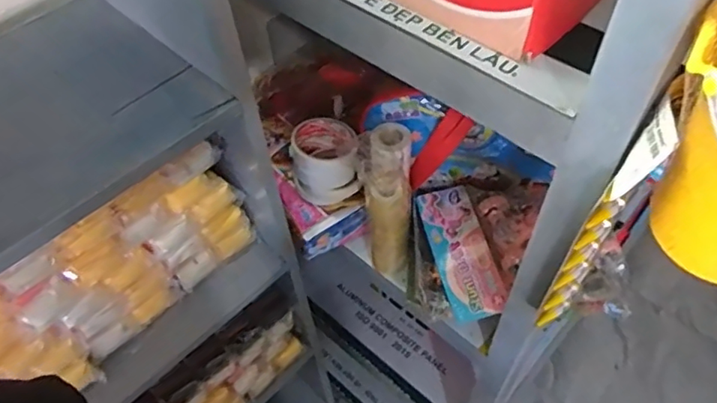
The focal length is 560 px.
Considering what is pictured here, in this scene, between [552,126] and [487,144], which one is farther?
[487,144]

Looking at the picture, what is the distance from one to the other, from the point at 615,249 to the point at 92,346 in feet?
2.18

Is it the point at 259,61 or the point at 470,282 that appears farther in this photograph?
the point at 259,61

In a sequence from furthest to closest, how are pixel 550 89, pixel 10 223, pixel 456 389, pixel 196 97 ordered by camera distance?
pixel 456 389 > pixel 196 97 > pixel 10 223 > pixel 550 89

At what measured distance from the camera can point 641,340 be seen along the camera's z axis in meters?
2.01

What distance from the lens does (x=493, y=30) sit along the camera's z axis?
42.4cm

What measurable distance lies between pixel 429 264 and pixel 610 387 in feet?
4.88

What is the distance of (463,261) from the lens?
0.73 m

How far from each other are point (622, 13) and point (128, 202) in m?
0.49

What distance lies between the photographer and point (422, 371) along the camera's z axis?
1200 millimetres

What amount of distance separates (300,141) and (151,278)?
0.883 ft

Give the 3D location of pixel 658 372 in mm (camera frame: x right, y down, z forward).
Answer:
(971, 556, 1824)

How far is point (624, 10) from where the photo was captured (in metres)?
0.32

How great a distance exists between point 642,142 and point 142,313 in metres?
0.60

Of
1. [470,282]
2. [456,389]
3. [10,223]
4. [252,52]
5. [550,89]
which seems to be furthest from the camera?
[456,389]

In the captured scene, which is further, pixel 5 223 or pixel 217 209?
pixel 217 209

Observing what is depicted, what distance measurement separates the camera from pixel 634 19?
316 mm

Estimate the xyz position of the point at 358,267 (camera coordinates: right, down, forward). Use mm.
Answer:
(-1, 155, 1331)

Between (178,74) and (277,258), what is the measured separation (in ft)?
1.02

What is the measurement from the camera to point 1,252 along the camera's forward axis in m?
0.45

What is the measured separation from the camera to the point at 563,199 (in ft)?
1.49

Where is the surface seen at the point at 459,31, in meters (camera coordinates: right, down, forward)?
(0.080, -0.135, 0.446)

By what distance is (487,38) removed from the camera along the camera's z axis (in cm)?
43.2
